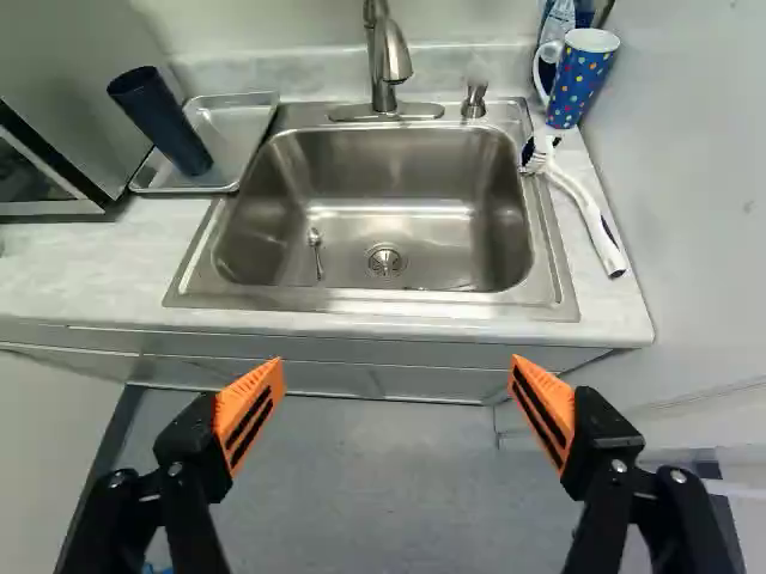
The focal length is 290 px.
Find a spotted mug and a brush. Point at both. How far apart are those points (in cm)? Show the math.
Spotted mug: at (582, 79), depth ≈ 49.1 cm
Brush: at (587, 218), depth ≈ 45.7 cm
Difference across the image ≈ 25.6 cm
Depth difference = 49.1 - 45.7 = 3.4 cm
Distance = √(difference across the image² + depth difference²) = √(25.6² + 3.4²) = 25.8 cm
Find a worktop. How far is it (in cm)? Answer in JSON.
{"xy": [73, 263], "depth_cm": 50.2}
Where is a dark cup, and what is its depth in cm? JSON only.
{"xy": [160, 118], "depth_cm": 48.0}
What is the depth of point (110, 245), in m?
0.52
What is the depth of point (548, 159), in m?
0.49
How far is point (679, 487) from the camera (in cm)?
9.4
